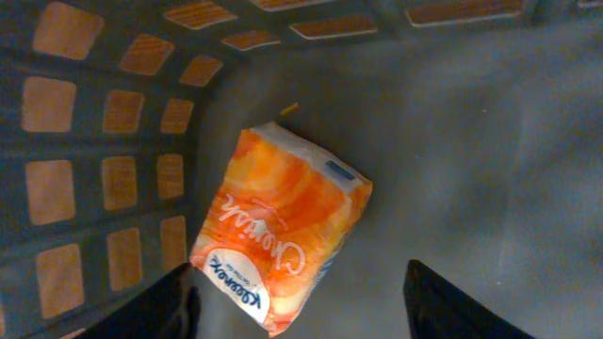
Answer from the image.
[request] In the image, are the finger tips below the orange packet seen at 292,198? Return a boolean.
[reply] True
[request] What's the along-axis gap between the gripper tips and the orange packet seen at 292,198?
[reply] 2.9 cm
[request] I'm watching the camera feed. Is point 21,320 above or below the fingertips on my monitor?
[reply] Below
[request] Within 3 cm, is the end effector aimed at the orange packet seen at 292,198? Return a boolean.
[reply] True
